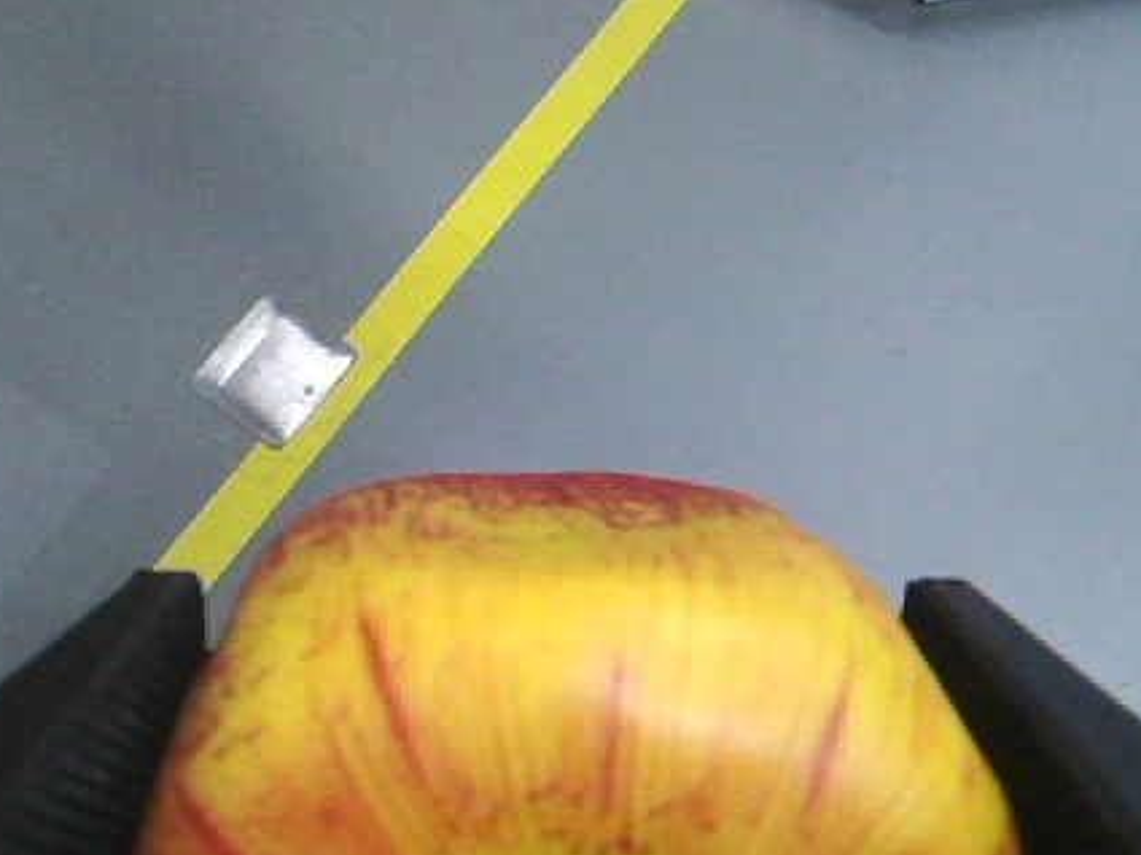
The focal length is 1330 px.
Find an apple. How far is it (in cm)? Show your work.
Position in the image: (558, 751)
Edge pixels: (170, 750), (975, 750)
Apparent size = 975 - 170 = 805 px
Physical size ~ 5.1 cm
Distance = focal length * physical size / apparent size = 1330 * 5.1 / 805 = 8.4 cm
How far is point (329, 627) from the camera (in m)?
0.087
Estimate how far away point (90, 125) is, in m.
1.352
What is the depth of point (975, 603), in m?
0.112
